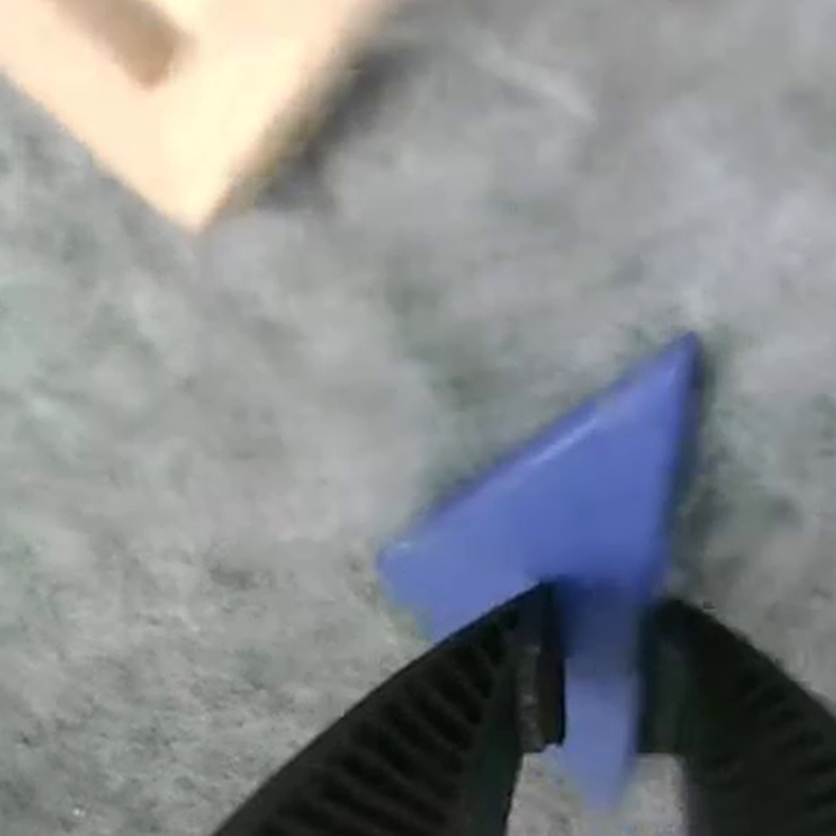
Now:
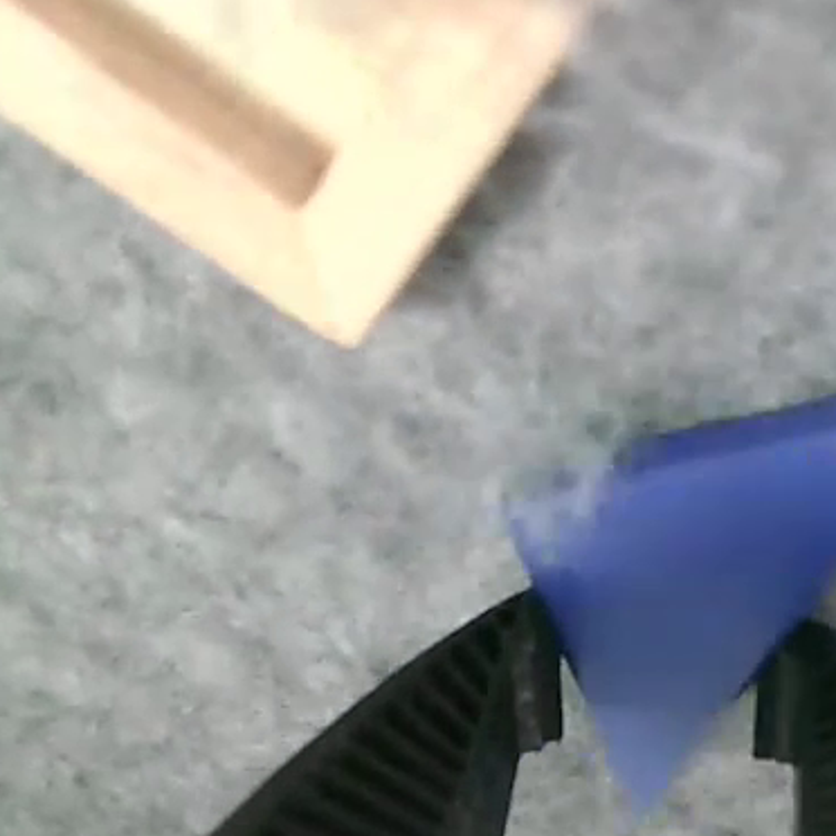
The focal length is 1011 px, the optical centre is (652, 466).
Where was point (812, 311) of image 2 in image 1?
[637, 261]
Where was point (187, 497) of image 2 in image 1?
[55, 376]
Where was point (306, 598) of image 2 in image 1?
[158, 490]
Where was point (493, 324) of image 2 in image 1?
[342, 234]
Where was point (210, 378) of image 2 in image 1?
[79, 257]
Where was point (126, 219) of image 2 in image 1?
[12, 95]
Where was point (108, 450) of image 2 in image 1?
out of view
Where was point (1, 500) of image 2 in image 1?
out of view
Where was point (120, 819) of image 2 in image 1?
out of view
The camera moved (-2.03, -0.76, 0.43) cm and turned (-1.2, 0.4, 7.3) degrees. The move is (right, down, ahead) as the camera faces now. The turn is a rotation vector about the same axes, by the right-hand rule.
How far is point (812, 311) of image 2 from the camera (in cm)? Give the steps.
Match in image 1: (637, 261)
Lens distortion: small
Without the rotation = (637, 261) rotated by (1.2, -0.4, -7.3) degrees = (602, 243)
Shift in x = 602 − 812 = -210 px
Pixels from centre = 602 − 652 = -50 px
Depth = (focal length × move right − pixels from centre × move ahead) ÷ shift = (1011 × (-2.03) − (-50) × 0.43) ÷ (-210) = (-2052.33 − (-21.5)) ÷ (-210) = -2030.83 ÷ (-210) = 9.7 cm
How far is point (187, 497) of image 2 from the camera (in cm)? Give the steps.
Match in image 1: (55, 376)
Lens distortion: small
Without the rotation = (55, 376) rotated by (1.2, -0.4, -7.3) degrees = (37, 432)
Shift in x = 37 − 187 = -150 px
Pixels from centre = 37 − 652 = -615 px
Depth = (focal length × move right − pixels from centre × move ahead) ÷ shift = (1011 × (-2.03) − (-615) × 0.43) ÷ (-150) = (-2052.33 − (-264.45)) ÷ (-150) = -1787.88 ÷ (-150) = 11.9 cm
